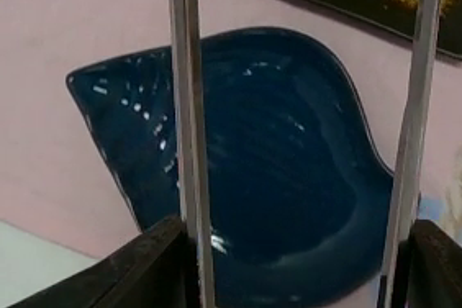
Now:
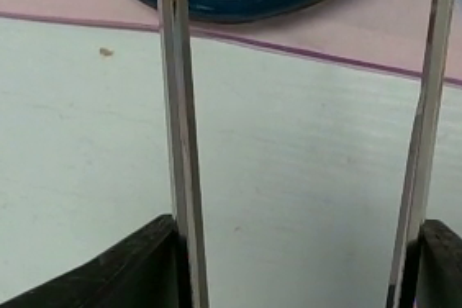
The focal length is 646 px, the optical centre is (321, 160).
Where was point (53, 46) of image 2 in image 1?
hidden
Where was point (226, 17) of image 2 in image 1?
[226, 305]
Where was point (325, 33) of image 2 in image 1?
out of view
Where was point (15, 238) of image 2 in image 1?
out of view
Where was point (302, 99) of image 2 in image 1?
out of view
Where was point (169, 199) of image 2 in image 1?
out of view
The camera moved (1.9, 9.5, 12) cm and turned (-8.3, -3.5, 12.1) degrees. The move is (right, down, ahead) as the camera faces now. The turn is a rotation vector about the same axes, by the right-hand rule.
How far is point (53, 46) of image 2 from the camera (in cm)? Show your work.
Match in image 1: hidden, so can't triangulate
Estimated depth ≈ 30.7 cm
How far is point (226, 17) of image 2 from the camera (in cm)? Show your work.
Match in image 1: (226, 305)
Lens distortion: small
Without the rotation = (226, 305) rotated by (8.3, 3.5, -12.1) degrees = (289, 221)
Parallax in y = 221 − 17 = 204 px
Pixels from centre = 221 − 160 = 61 px
Depth = (focal length × move down − pixels from centre × move ahead) / parallax = (646 × 9.5 − 61 × 12) / 204 = (6137 − 732) / 204 = 5405 / 204 = 26.5 cm
